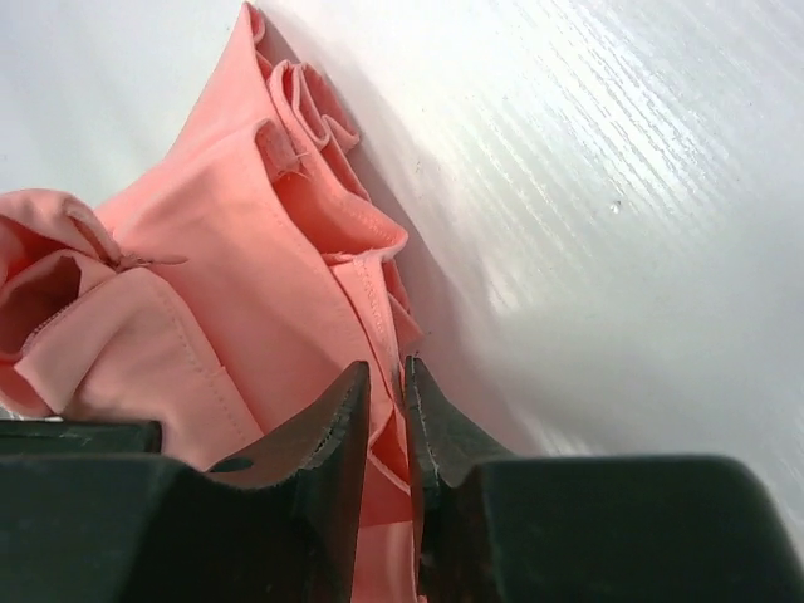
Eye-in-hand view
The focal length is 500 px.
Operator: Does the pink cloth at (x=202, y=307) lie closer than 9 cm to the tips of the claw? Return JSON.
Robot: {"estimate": true}
